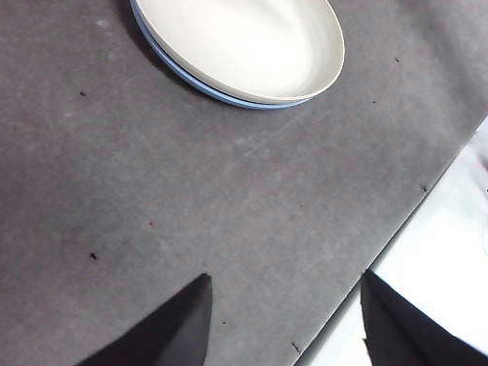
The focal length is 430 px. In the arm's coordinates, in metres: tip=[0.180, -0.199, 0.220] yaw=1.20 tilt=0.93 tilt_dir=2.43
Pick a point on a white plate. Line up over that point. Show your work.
White plate: at (232, 15)
Going straight down, the gripper lands at: (166, 360)
Error right in the picture: about 0.020 m
Error up in the picture: about 0.302 m
Picture right, in the arm's axes = (cos(yaw), sin(yaw)) = (cos(1.20), sin(1.20)) = (0.362, 0.932)
Picture up, in the arm's axes = (-sin(yaw), cos(yaw)) = (-0.932, 0.362)
Move = error right * picture right + error up * picture up = 0.020 * (0.362, 0.932) + 0.302 * (-0.932, 0.362) = (-0.274, 0.128) m
Goal = tip + move = (0.180, -0.199) + (-0.274, 0.128) = (-0.094, -0.071) m
Length of the move = sqrt((-0.274)^2 + 0.128^2) = 0.302 m
Already lined up (within 0.02 m)? 0.302 >= 0.02, so no
